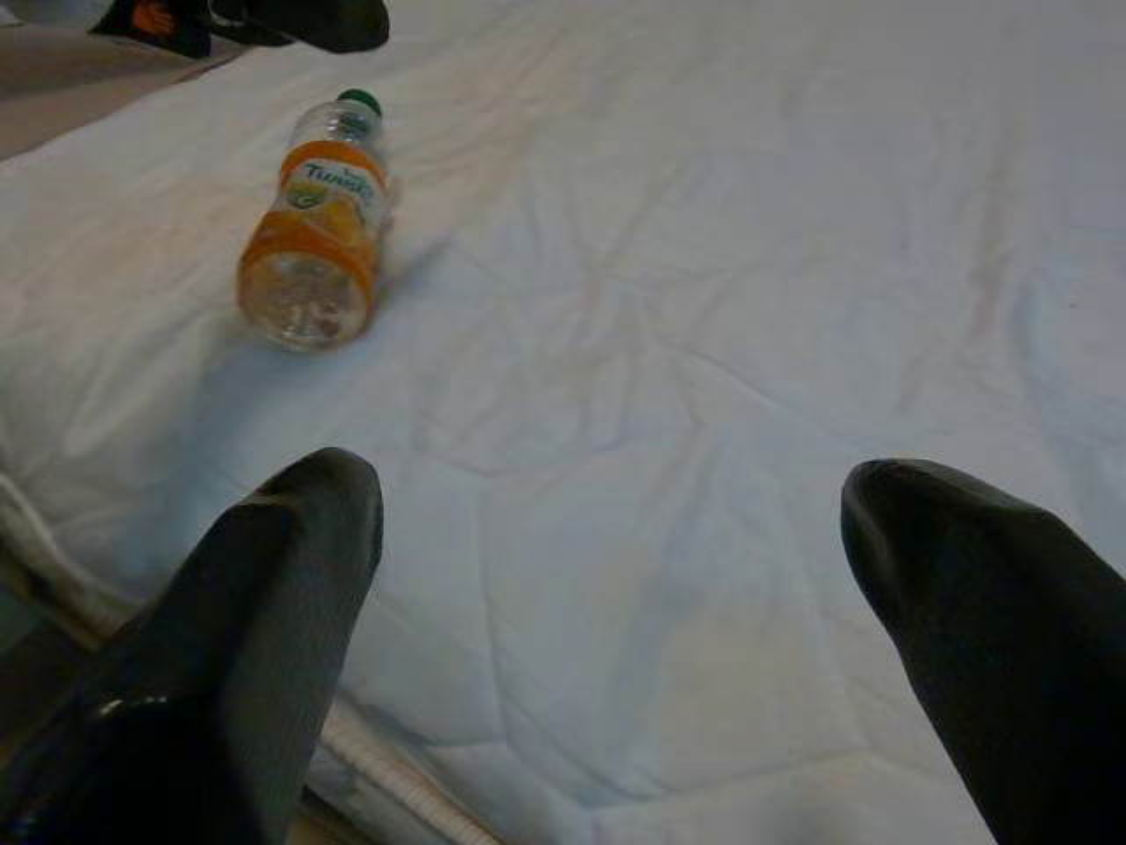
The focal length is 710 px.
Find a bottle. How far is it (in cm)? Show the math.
Position in the image: (310, 256)
Endpoints: (269, 211), (383, 228)
Size in the image = √((383 − 269)² + (228 − 211)²) = 115 px
Real size ≈ 5.6 cm
Distance = focal length × real size / size in the image = 710 × 5.6 / 115 = 34.6 cm
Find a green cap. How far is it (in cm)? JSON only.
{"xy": [358, 95], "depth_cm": 43.6}
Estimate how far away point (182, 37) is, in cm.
27.4
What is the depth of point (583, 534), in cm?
26.3
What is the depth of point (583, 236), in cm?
38.4
